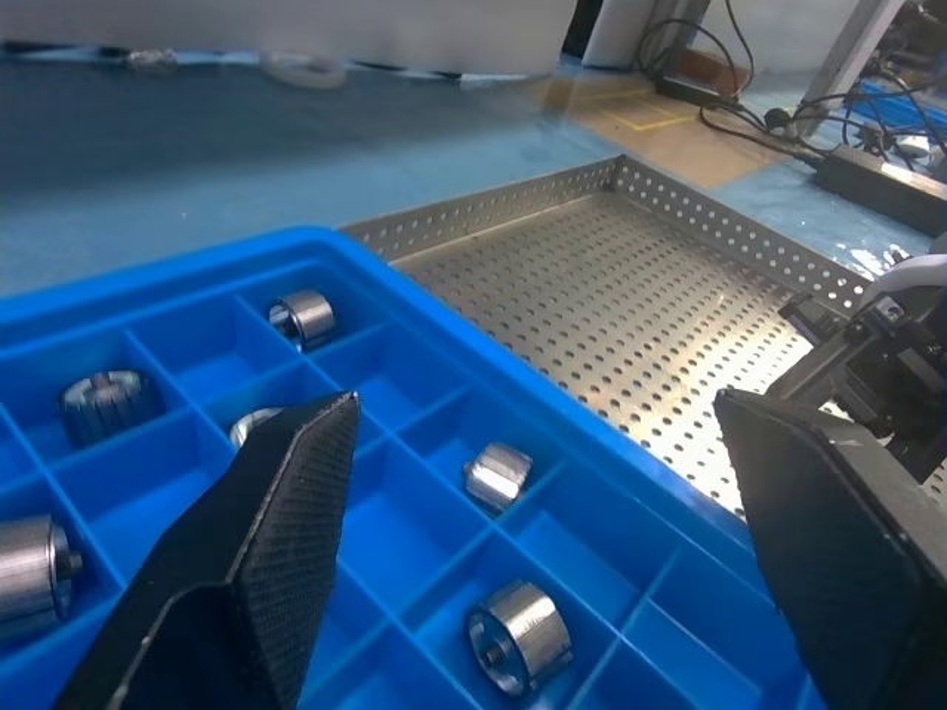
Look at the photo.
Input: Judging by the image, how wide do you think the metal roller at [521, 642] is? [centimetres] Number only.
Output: 3.3
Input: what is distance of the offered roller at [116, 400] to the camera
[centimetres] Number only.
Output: 21.9
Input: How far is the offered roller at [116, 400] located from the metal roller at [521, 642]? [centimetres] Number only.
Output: 17.2
